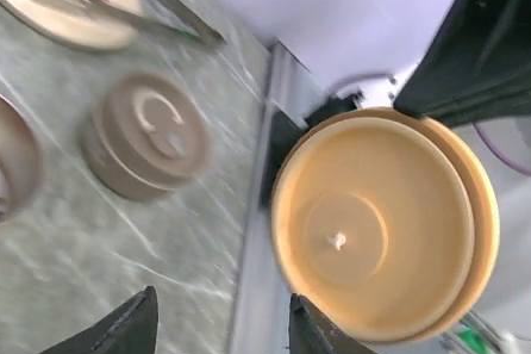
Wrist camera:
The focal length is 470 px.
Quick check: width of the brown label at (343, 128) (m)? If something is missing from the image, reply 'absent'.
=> absent
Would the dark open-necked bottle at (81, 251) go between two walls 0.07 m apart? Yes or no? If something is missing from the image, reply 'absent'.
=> absent
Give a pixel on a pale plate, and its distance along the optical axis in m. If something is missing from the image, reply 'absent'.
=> (88, 33), 0.495 m
